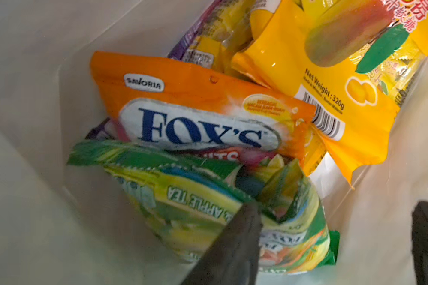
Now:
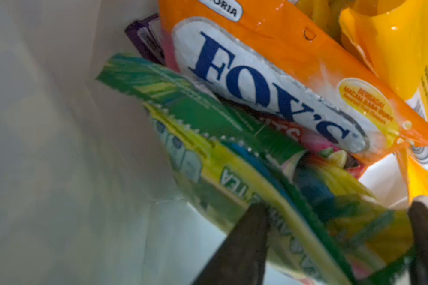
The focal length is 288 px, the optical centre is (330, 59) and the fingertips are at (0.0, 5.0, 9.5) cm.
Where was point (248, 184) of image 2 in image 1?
[187, 190]
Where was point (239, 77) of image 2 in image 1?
[174, 128]
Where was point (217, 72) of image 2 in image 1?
[158, 131]
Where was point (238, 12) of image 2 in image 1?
[161, 84]
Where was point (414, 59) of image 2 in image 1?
[288, 66]
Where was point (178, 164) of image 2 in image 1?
[140, 201]
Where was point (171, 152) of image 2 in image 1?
[133, 194]
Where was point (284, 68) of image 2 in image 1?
[203, 107]
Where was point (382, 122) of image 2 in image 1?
[278, 115]
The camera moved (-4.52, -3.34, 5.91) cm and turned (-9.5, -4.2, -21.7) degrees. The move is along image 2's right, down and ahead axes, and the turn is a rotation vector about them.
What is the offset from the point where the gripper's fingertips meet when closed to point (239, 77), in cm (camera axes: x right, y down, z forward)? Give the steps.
Same point in image 1: (174, 128)
Lens distortion: small, but non-square pixels can throw off triangulation
Estimated depth ≈ 12.8 cm
Right of the camera = (x - centre x) * depth / focal length = (239 - 330) * 12.8 / 288 = -4.0 cm
Down from the camera = (y - centre y) * depth / focal length = (77 - 59) * 12.8 / 288 = 0.8 cm
From the fingertips = (right, down, depth) - fingertips = (-4.0, 0.8, 12.8) - (0.0, 5.0, 9.5) = (-4.0, -4.2, 3.3) cm
Would the fingertips close on that exact spot? no
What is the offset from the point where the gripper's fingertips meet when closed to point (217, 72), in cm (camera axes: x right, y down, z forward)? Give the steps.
Same point in image 1: (158, 131)
Lens distortion: small, but non-square pixels can throw off triangulation
Estimated depth ≈ 12.9 cm
Right of the camera = (x - centre x) * depth / focal length = (217 - 330) * 12.9 / 288 = -5.1 cm
Down from the camera = (y - centre y) * depth / focal length = (72 - 59) * 12.9 / 288 = 0.6 cm
From the fingertips = (right, down, depth) - fingertips = (-5.1, 0.6, 12.9) - (0.0, 5.0, 9.5) = (-5.1, -4.4, 3.4) cm
Would the fingertips close on that exact spot? no
